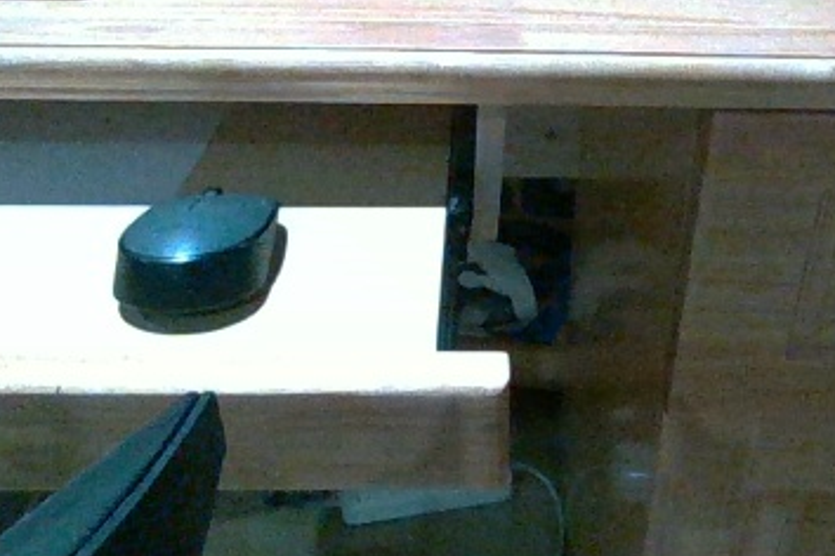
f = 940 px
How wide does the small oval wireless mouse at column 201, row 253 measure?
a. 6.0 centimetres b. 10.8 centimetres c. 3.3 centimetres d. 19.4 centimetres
a.
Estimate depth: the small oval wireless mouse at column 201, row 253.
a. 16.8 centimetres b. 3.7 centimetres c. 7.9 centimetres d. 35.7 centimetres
d.
